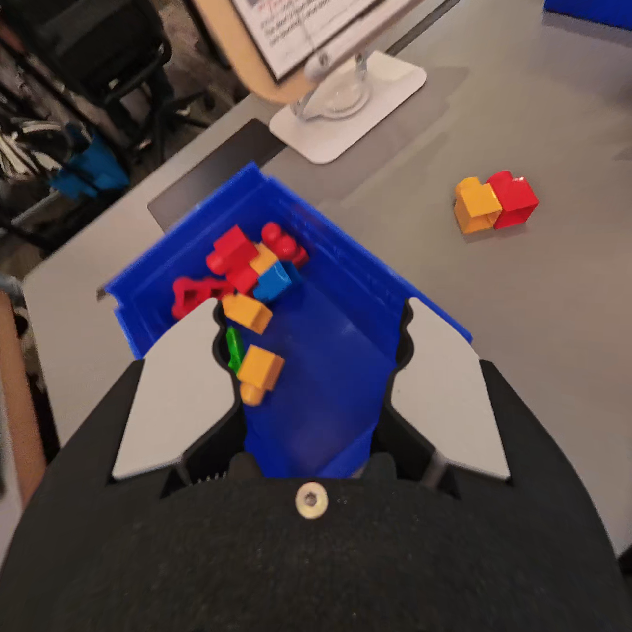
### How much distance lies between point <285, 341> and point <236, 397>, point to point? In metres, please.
0.246 m

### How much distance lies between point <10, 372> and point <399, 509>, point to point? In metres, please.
0.589 m

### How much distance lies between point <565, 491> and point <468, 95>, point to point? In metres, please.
0.505 m

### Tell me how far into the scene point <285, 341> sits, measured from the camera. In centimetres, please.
31.9 cm

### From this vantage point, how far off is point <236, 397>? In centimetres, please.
7.3 cm

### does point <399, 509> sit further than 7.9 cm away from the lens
no

